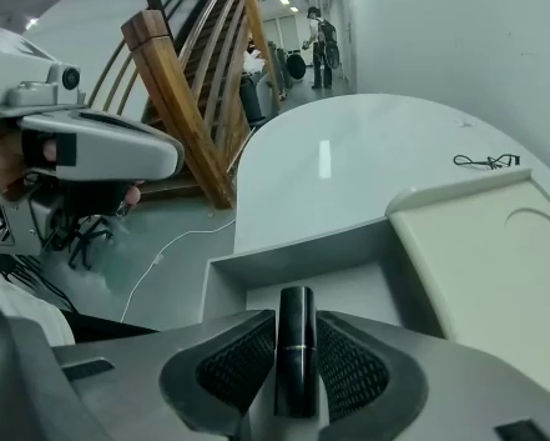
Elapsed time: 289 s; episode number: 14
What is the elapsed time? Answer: The elapsed time is 289 s.
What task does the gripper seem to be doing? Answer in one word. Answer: Grasping
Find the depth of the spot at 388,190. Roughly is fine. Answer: 8 inches
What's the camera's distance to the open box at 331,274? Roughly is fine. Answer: 6 inches
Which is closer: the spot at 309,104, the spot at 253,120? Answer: the spot at 309,104
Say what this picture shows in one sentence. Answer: A gripper holds a shiny black cylindrical object over an open grey box on a white table, with a wooden staircase in the background.
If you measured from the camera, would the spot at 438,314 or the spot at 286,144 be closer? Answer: the spot at 438,314
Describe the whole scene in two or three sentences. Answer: In the foreground, a gripper with dark textured fingers holds a black cylinder near an open grey box with a pale lid on a white table with a rounded end. Another grey and white device with a hand on it is at the left, and a black cable lies on the table at the right. Behind the table are a wooden staircase and a person standing in a hallway.
